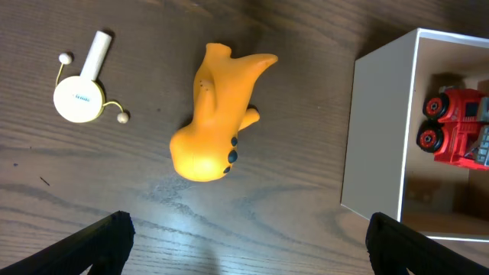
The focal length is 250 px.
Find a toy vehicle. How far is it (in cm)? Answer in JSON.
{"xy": [454, 134], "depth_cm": 29.0}
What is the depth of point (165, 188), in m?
0.291
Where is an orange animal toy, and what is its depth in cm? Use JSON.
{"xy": [204, 141], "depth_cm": 23.3}
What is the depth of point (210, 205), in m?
0.298
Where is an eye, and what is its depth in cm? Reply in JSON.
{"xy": [233, 155], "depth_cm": 24.3}
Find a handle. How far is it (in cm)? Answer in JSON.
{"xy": [102, 39], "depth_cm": 26.5}
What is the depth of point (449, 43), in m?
0.239
